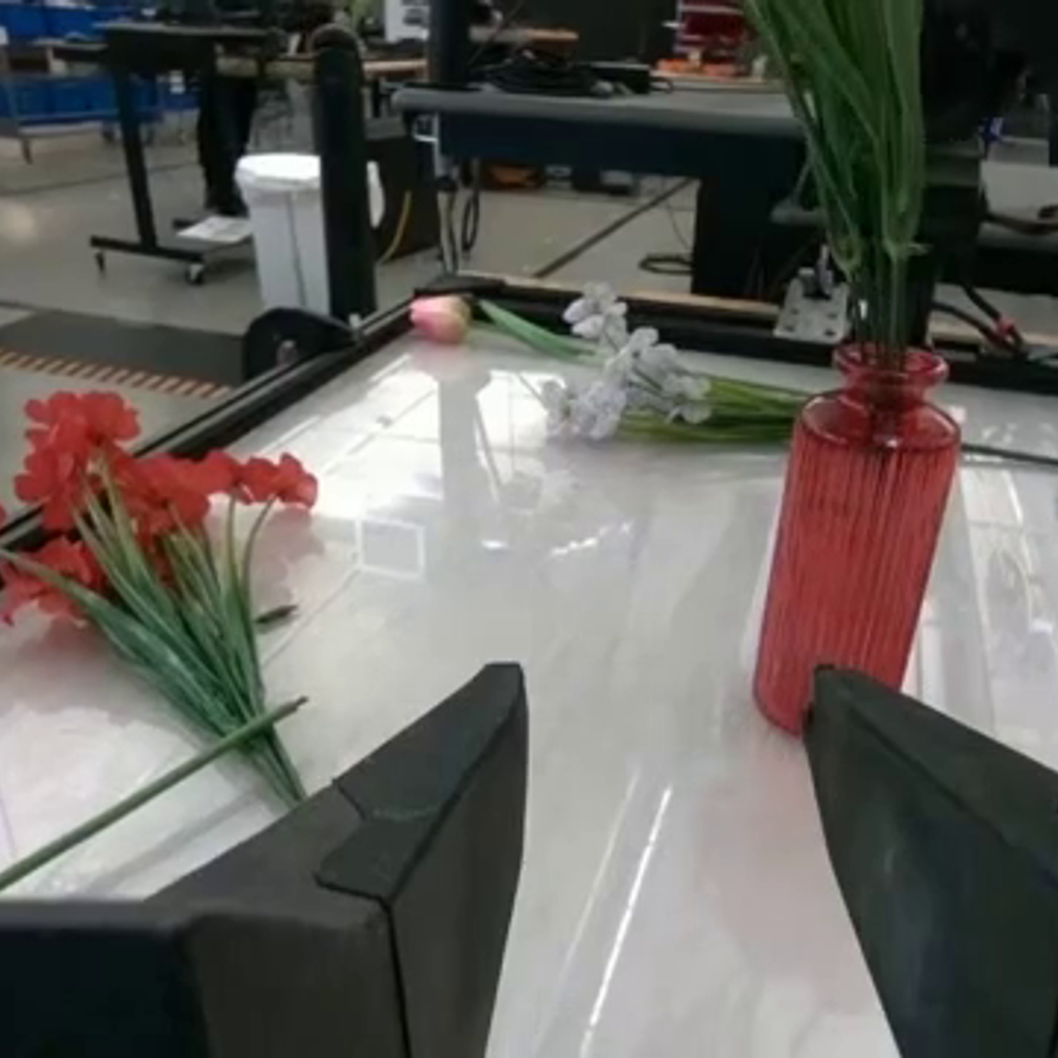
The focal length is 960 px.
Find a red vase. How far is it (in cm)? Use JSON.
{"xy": [877, 442], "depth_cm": 29.9}
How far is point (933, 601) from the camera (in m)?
0.437
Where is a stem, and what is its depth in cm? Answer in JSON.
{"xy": [257, 730], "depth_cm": 31.7}
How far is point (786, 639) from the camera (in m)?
0.340
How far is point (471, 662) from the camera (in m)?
0.378
